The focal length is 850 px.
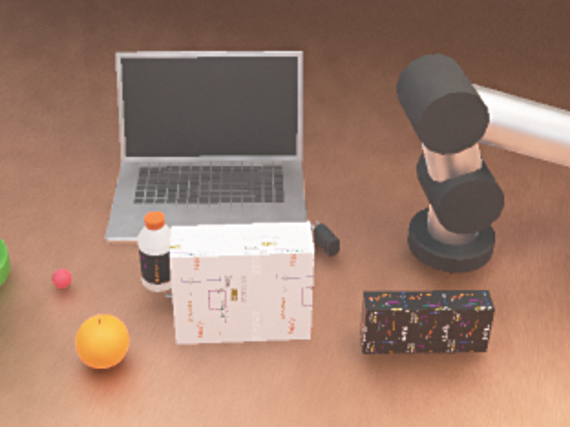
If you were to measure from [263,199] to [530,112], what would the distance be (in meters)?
0.489

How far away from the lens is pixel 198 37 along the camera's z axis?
201.6 cm

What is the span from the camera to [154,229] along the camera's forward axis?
1265mm

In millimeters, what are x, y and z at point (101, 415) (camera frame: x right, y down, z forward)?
(-242, 263, 1143)

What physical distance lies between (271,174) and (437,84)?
1.471 ft

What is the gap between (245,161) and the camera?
5.198ft

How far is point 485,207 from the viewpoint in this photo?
130.4 centimetres

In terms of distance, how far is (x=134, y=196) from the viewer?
1496 millimetres

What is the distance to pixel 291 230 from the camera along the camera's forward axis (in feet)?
3.890

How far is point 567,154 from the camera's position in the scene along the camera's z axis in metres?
1.251

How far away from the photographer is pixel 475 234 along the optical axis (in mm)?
1377

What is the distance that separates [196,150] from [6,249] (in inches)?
15.66

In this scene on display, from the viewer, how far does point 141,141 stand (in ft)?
5.134

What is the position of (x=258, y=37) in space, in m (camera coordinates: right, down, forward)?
(-0.064, -0.427, 2.020)

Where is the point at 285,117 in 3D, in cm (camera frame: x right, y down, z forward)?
(0.2, -17.8, 155.9)
